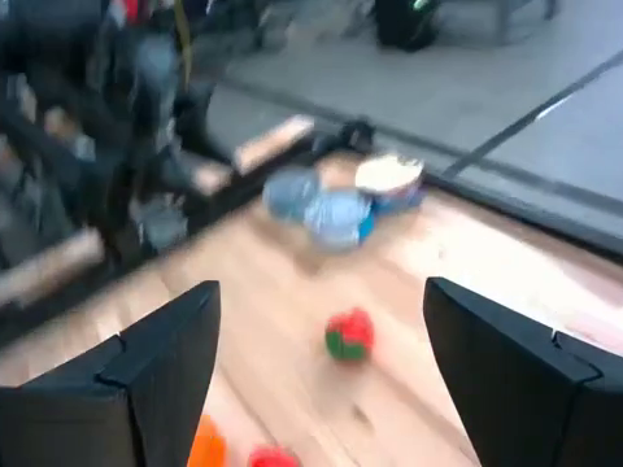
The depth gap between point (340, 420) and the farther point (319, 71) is 11 feet.
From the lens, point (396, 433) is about 1 foot away.
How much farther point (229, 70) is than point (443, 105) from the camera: 6 feet.
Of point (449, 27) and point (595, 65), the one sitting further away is point (449, 27).
